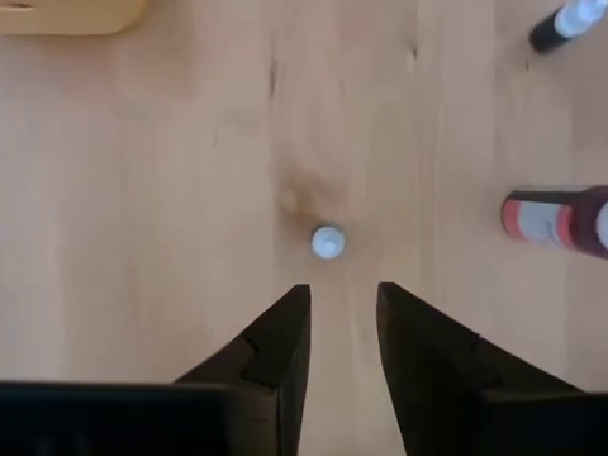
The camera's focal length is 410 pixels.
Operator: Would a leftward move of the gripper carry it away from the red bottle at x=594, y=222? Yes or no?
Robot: yes
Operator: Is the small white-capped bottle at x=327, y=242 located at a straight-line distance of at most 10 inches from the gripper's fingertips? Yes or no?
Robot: yes
